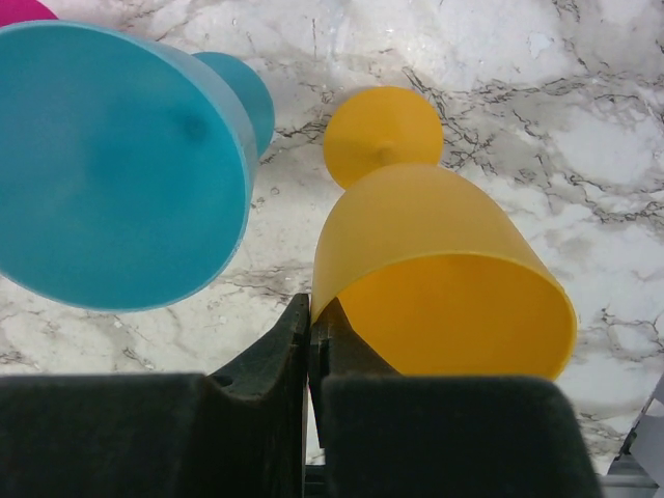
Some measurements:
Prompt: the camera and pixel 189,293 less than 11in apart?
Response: yes

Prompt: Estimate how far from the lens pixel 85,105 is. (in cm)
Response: approx. 13.7cm

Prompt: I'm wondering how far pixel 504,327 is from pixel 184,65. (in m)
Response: approx. 0.140m

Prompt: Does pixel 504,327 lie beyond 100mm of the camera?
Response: yes

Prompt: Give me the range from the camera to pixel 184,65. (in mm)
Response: approx. 103mm

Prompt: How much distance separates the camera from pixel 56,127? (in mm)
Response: approx. 133mm

